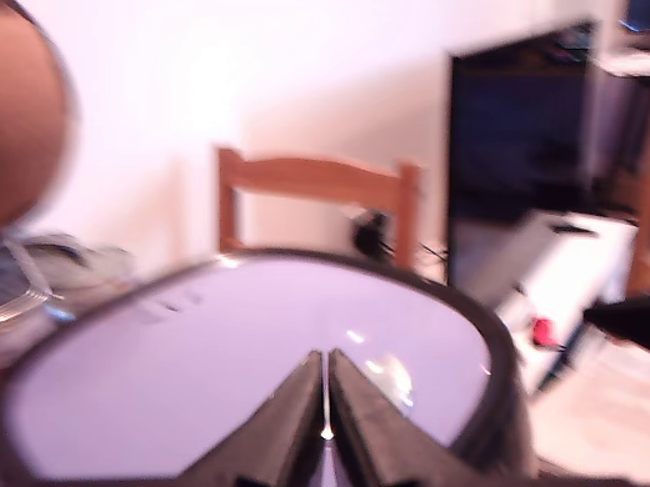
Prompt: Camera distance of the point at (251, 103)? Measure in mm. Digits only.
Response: 909

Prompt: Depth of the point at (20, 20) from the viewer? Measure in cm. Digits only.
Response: 41.4

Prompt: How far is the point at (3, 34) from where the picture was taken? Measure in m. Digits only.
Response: 0.401

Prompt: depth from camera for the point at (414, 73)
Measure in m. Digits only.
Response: 1.258

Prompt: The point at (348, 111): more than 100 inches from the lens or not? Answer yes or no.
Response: No

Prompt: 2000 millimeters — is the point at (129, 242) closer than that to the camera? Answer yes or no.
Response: Yes

